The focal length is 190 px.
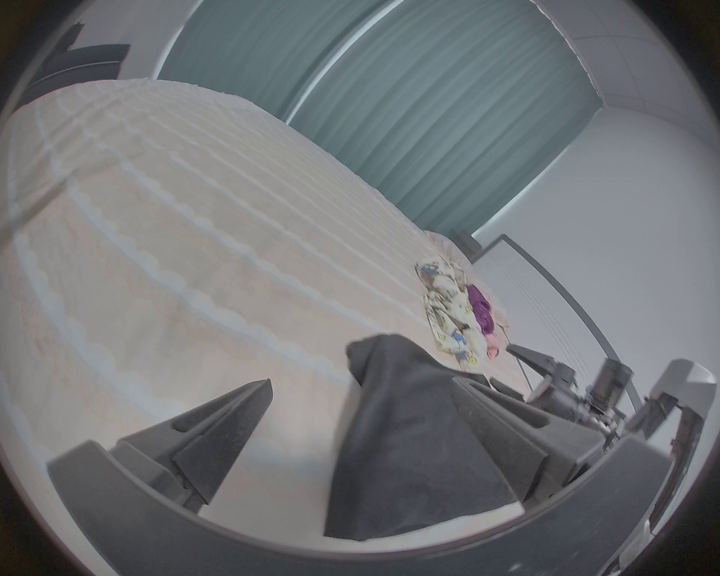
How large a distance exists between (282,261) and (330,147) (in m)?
1.423

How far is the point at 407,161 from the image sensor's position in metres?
1.261

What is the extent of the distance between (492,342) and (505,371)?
0.208 m

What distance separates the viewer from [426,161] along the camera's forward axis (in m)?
1.250

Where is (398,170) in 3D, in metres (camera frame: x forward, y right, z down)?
(1.306, 0.293, -0.887)

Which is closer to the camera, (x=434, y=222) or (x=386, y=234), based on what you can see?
(x=386, y=234)

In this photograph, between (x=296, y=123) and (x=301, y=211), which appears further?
(x=296, y=123)

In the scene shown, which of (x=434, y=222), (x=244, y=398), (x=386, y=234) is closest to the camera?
(x=244, y=398)

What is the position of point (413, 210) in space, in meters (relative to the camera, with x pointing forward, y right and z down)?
(1.504, 0.448, -0.641)

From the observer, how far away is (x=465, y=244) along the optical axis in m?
1.500

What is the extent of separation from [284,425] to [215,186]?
0.912ft

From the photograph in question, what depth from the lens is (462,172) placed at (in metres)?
1.272

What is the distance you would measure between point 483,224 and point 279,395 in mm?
1958

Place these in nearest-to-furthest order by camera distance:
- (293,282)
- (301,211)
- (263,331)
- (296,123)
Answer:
(263,331) < (293,282) < (301,211) < (296,123)

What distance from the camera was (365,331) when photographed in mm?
227

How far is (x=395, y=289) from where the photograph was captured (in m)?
0.354

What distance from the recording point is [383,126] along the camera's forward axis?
1.109 m

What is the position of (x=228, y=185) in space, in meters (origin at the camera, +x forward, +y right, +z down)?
(0.219, -0.181, -0.143)

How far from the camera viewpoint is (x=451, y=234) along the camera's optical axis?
1629 mm

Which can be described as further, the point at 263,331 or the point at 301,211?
the point at 301,211

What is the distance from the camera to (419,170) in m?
1.293

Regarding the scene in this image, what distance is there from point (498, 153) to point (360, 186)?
4.188 feet

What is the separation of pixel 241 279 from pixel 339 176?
0.700 m
